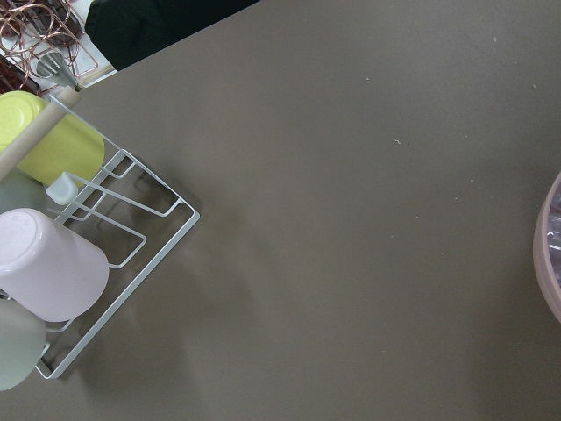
more distant of the point at column 434, row 280 / the point at column 267, row 64 ... the point at column 267, row 64
more distant of the point at column 529, row 269 / the point at column 216, row 82 ... the point at column 216, row 82
more distant of the point at column 543, row 193 / the point at column 235, row 153 ... the point at column 235, row 153
